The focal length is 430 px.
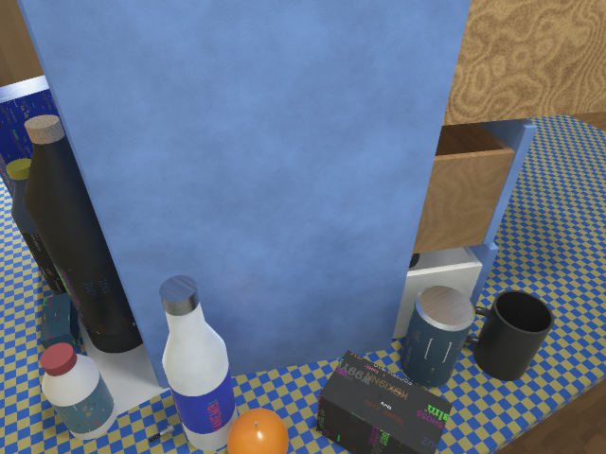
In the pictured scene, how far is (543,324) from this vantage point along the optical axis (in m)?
0.52

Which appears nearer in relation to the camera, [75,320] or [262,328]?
[262,328]

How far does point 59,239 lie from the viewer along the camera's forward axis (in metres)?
0.45

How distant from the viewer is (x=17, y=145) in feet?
1.91

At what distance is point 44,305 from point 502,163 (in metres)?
0.60

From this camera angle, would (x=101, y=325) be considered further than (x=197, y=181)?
Yes

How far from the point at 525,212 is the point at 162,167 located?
72.2 cm

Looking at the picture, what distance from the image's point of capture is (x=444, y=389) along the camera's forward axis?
53.8cm

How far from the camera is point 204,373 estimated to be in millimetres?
392

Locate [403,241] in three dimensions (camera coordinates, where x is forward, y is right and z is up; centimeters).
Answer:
(45.7, 10.7, -1.6)

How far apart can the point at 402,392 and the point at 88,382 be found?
1.065 feet

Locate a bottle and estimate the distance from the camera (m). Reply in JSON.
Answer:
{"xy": [197, 367], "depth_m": 0.387}

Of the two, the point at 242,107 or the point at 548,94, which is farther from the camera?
the point at 548,94

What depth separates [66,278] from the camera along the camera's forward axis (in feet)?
1.60

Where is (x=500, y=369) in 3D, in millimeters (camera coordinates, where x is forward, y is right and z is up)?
(537, 246, -178)

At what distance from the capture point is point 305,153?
36.5cm

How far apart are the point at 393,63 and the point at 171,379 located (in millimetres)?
333

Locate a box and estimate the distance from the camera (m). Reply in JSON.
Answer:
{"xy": [379, 410], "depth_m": 0.432}

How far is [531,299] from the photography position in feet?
1.75
